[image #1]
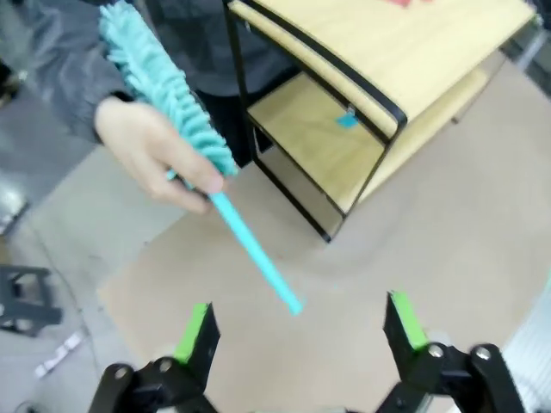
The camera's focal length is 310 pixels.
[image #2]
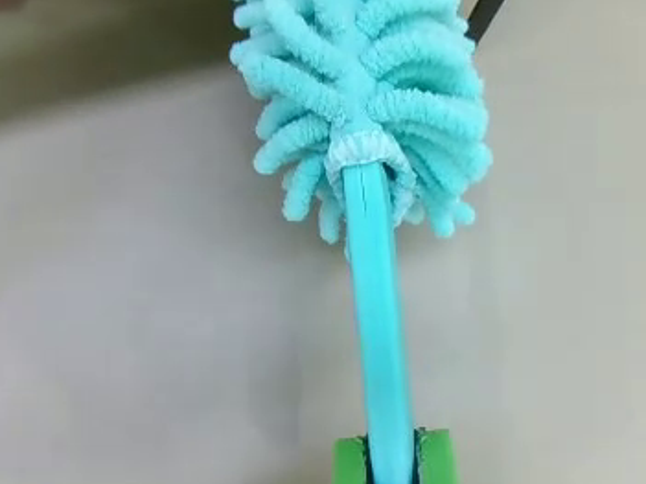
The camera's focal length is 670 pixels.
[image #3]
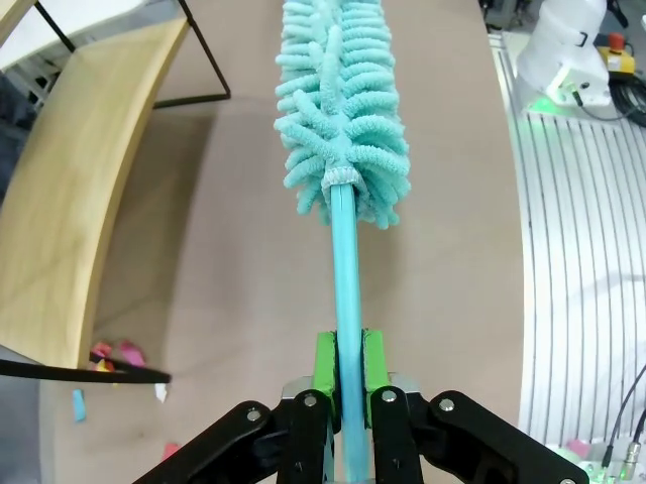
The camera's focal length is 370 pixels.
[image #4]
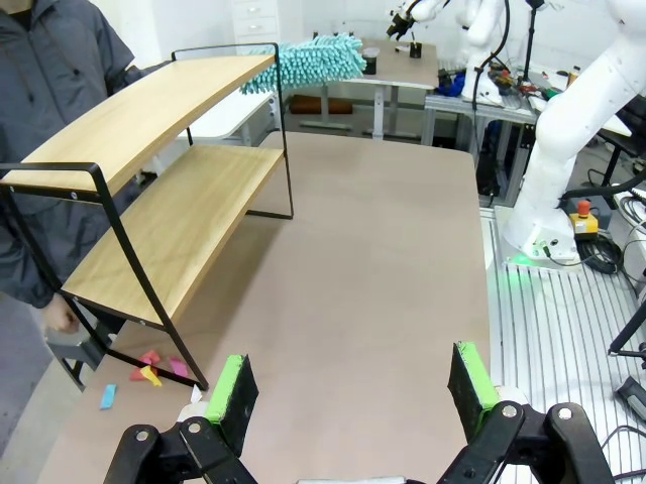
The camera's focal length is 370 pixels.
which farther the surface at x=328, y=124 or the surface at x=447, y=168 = surface at x=328, y=124
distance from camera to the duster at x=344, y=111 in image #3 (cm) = 14.0
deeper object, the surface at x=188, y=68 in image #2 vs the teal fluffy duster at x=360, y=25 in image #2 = surface at x=188, y=68 in image #2
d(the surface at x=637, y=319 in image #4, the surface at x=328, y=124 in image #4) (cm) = 302.0
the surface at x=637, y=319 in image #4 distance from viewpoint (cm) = 45.1
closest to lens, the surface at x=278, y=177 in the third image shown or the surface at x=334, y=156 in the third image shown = surface at x=334, y=156 in the third image shown
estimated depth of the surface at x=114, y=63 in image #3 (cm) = 34.3
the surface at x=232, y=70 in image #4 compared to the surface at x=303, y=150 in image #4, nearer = surface at x=232, y=70 in image #4
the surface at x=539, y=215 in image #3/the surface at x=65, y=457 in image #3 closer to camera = surface at x=65, y=457 in image #3
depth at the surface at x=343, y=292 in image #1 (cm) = 50.1
